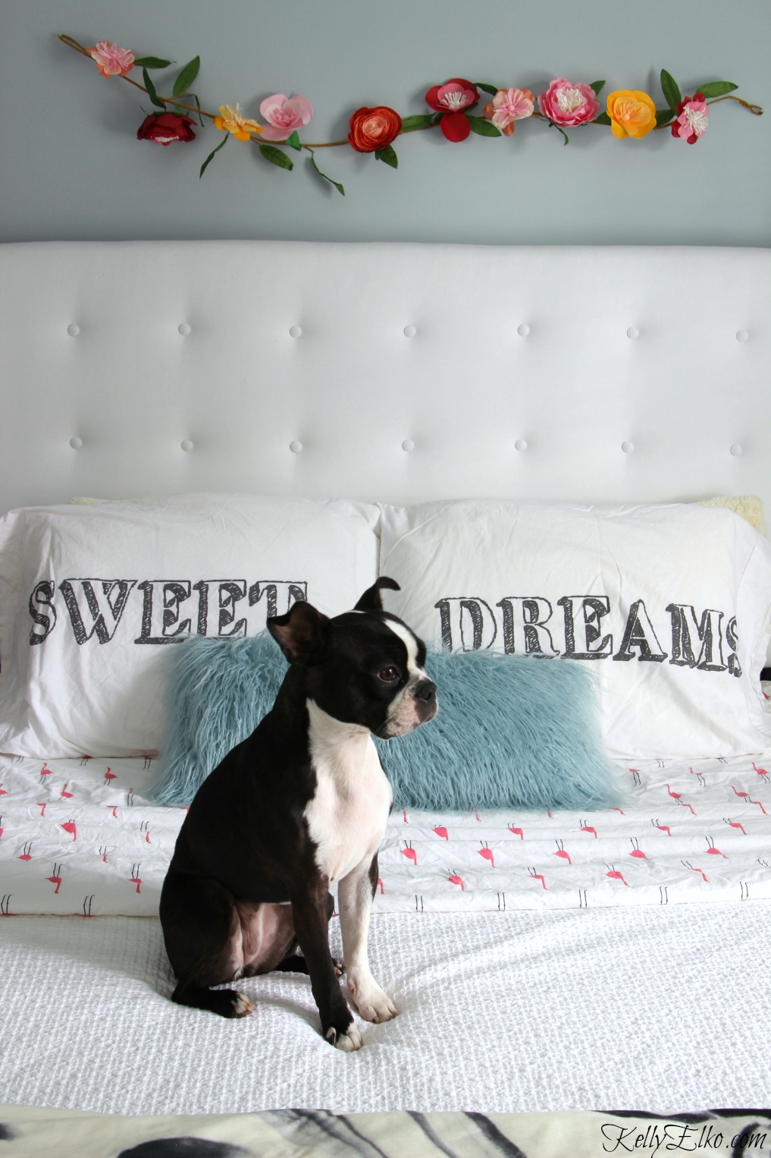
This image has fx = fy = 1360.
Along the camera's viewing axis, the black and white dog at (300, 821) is 1.61 m out.
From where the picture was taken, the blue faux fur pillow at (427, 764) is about 2.24 m away.
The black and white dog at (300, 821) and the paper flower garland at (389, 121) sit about 1.76 m from each other.
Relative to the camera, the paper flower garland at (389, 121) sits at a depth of 2.86 m.
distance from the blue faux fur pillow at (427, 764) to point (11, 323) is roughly 1.38 m
